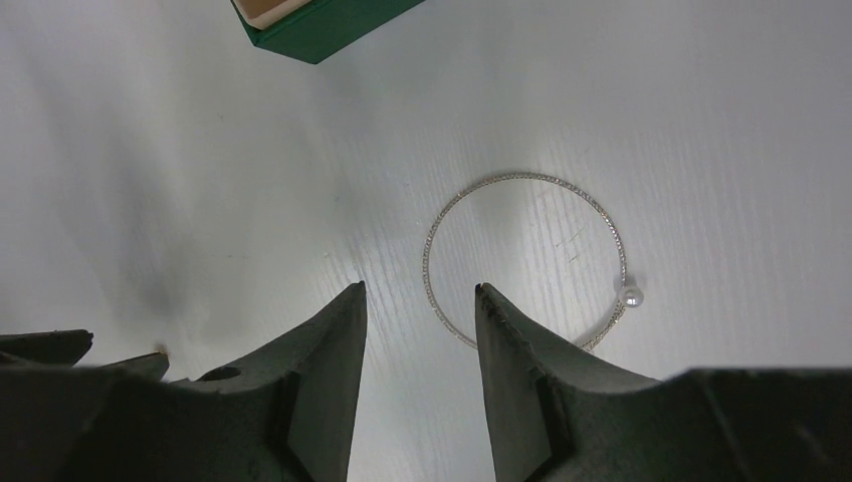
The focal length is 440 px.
Query: The small pearl, left or right of the fingertips, and how much? No need to be exact.
Result: 109 millimeters right
Query: how far is the green box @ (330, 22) away from the gripper tips
No need to be exact.
Result: 114 millimeters
Query: how far ahead along the gripper direction is the small pearl
No need to be exact.
Result: 38 millimeters
